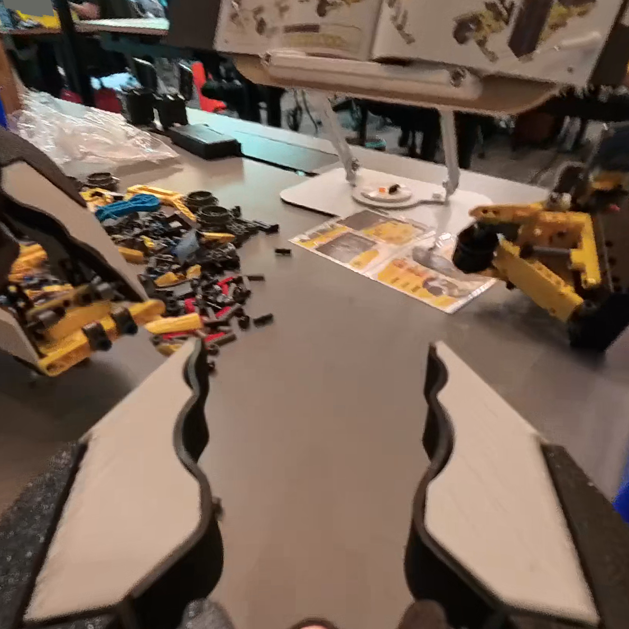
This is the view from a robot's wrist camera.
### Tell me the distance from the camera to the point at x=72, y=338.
22.6 cm

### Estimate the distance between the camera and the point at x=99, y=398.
25.9 cm

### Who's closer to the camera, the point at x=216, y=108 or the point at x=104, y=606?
The point at x=104, y=606

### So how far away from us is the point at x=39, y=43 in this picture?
388.5 cm

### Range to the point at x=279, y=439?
23.2 cm

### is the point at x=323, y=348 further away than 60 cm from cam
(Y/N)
N

